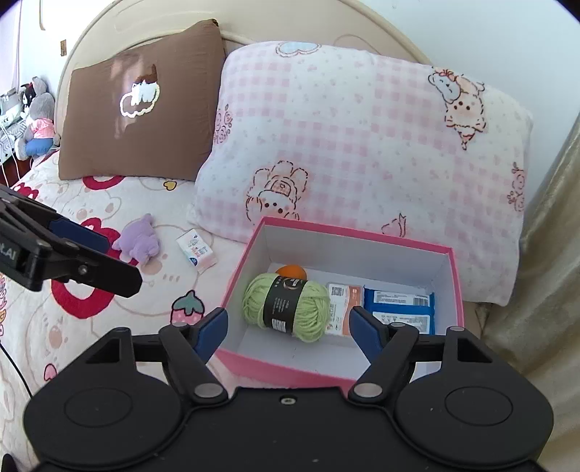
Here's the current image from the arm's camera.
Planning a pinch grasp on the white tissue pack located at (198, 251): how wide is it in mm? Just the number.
44
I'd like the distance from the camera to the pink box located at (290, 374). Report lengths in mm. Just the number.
266
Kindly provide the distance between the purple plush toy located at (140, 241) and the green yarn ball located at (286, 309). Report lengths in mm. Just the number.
317
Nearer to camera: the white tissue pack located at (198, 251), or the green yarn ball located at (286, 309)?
green yarn ball
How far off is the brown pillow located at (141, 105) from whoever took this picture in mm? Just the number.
479
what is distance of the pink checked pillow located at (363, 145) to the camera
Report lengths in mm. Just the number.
390
